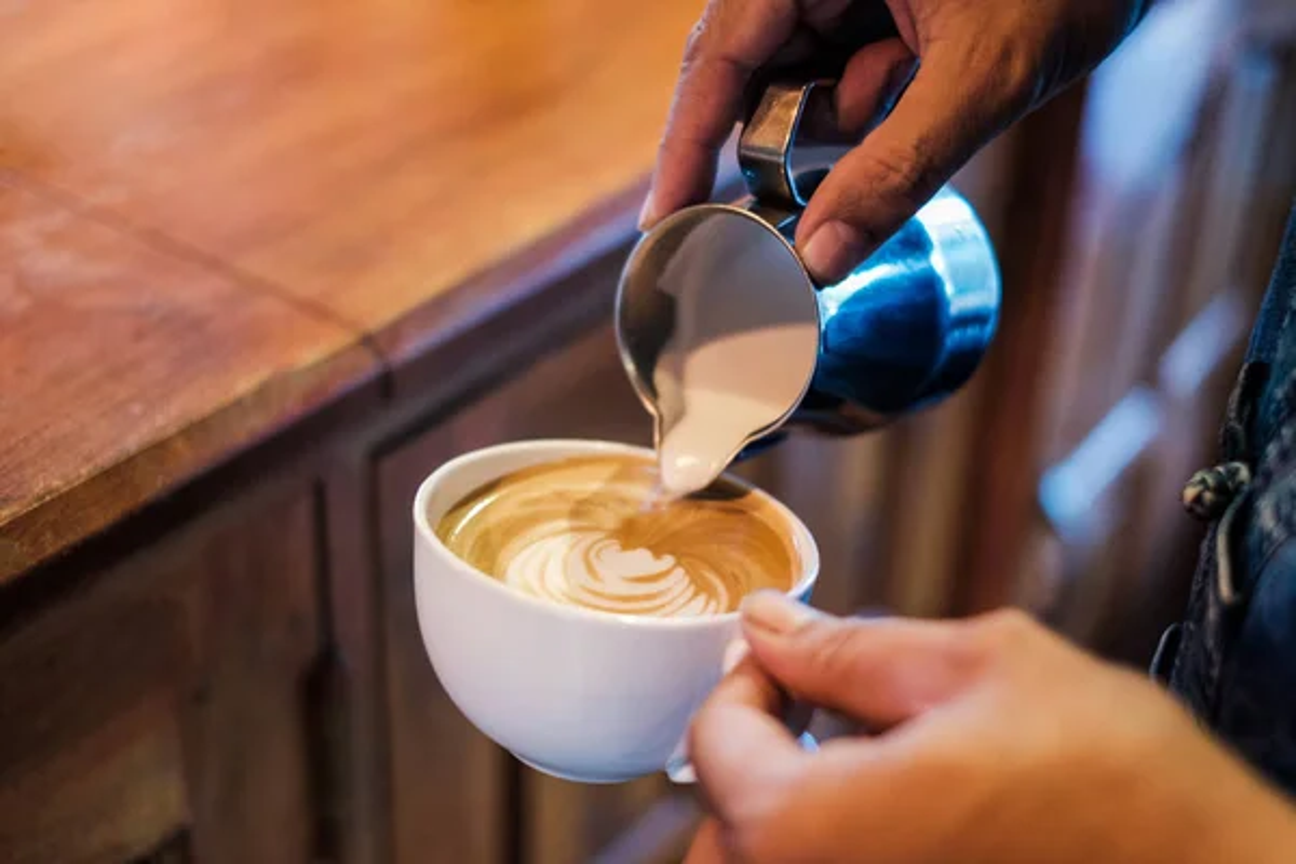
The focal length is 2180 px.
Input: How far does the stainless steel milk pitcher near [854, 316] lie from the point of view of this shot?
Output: 584 mm
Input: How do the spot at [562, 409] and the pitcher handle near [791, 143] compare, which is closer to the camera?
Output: The pitcher handle near [791, 143]
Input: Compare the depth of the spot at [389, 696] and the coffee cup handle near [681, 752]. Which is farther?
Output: The spot at [389, 696]
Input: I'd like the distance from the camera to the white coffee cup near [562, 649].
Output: 530 mm
